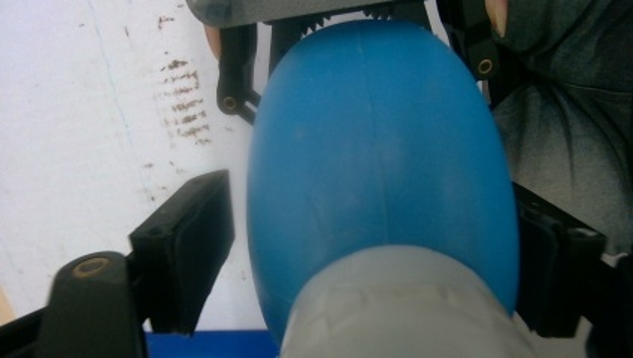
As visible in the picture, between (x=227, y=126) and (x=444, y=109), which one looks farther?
(x=227, y=126)

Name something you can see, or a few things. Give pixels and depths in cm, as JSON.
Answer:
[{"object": "pale grey cap", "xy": [408, 306], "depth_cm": 4.5}]

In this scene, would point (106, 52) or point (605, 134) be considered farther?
point (605, 134)

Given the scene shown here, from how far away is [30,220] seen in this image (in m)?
0.33

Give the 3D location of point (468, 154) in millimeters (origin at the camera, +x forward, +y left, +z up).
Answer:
(60, -28, 5)

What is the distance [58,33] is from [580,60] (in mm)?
500

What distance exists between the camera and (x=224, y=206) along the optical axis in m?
0.10

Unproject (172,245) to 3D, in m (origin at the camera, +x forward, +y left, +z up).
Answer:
(0.069, 0.031, -0.014)

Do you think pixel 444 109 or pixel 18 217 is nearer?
pixel 444 109

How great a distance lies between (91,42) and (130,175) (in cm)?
11.6

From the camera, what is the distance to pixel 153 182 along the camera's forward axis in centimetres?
29.8

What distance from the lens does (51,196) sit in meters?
0.31

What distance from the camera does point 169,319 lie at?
7.3 cm

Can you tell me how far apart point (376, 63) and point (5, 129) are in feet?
1.26

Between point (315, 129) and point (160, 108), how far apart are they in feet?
0.85

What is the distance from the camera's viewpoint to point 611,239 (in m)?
0.36

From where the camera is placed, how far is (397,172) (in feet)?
0.19

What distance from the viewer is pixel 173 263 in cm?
7.0
